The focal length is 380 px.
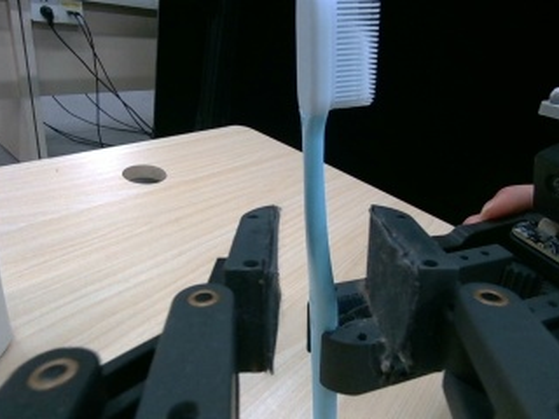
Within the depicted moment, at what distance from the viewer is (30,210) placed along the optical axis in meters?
0.357

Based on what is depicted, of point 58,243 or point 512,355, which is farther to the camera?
point 58,243

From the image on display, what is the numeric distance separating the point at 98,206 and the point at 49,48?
1342 millimetres

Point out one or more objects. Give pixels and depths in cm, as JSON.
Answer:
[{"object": "bristles", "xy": [355, 48], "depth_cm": 9.4}, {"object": "handle", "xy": [318, 201], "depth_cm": 10.1}]

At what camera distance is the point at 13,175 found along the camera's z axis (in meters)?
0.403

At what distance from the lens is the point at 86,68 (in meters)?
1.525

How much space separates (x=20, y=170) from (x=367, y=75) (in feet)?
1.432

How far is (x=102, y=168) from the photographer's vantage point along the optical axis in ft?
1.468

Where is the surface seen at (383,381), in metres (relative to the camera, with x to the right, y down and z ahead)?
(0.033, 0.054, 0.118)

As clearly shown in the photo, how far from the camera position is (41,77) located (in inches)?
56.16

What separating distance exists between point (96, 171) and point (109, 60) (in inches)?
53.70

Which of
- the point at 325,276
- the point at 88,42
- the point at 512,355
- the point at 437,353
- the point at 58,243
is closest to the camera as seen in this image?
the point at 512,355

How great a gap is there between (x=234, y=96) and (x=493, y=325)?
1471 mm

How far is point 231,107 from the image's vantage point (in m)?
1.477

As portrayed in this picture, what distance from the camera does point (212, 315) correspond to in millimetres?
65

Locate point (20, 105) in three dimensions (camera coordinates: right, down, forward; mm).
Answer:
(-966, -388, 1440)

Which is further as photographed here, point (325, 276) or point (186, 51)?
point (186, 51)

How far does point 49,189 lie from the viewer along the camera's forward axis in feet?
1.285
